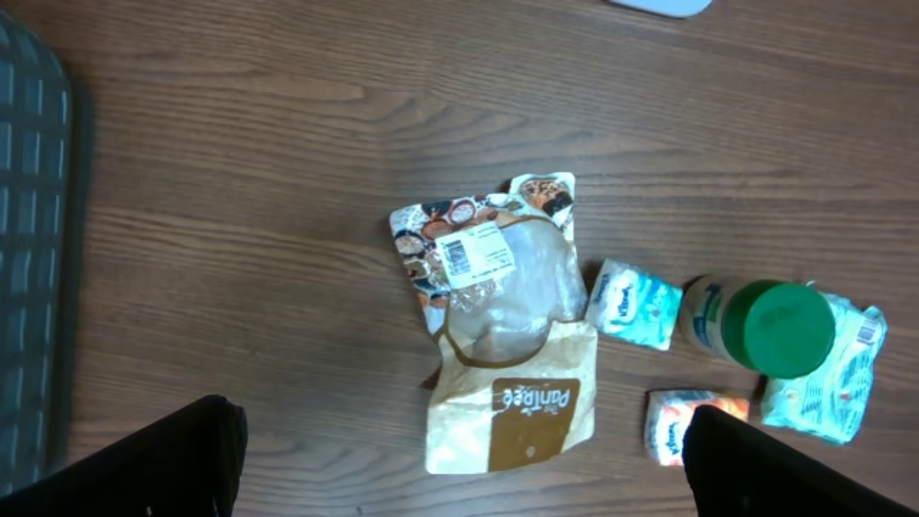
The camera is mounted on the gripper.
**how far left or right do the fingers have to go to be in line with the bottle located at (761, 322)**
right by 20.1 cm

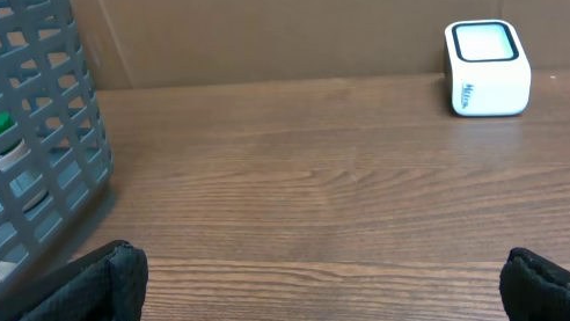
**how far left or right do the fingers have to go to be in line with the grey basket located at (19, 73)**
left by 21.6 cm

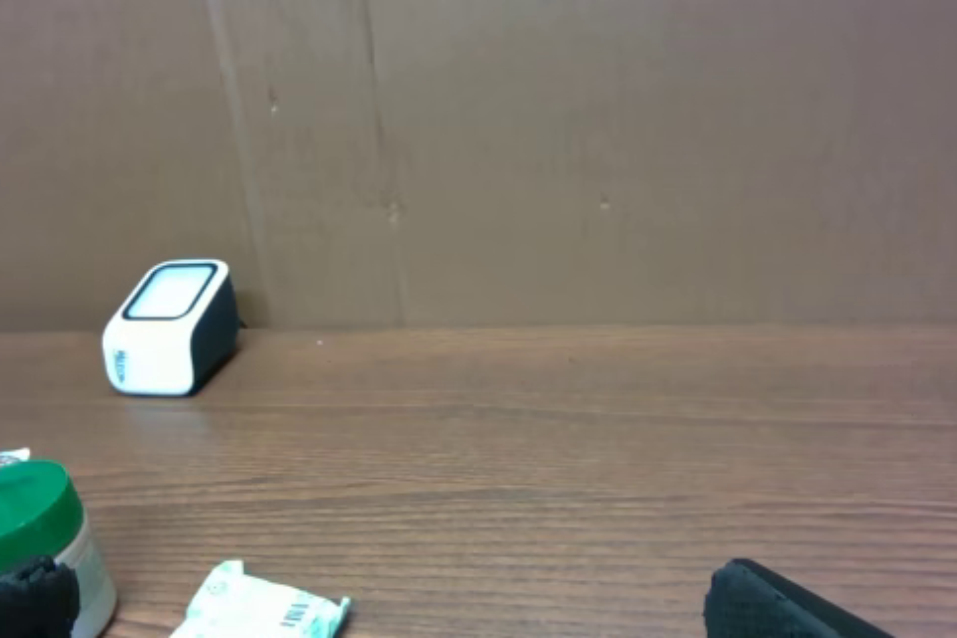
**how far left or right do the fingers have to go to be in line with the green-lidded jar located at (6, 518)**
left by 18.4 cm

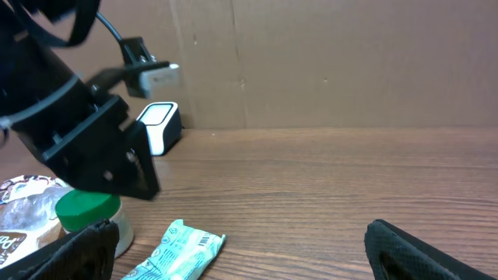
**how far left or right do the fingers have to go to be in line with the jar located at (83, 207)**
left by 18.8 cm

